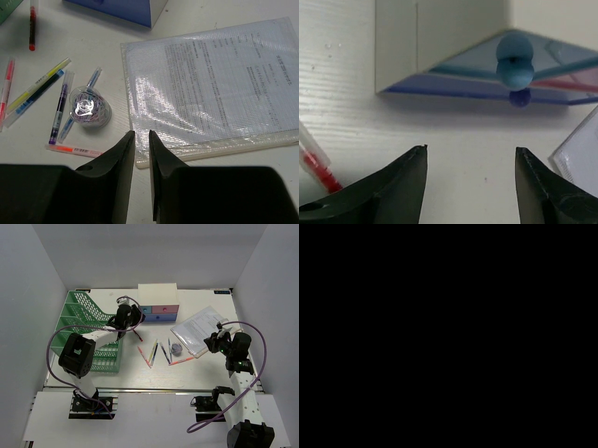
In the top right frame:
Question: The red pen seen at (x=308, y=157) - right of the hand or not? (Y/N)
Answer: N.

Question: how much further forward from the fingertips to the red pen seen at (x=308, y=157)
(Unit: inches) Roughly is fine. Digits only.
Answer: 1

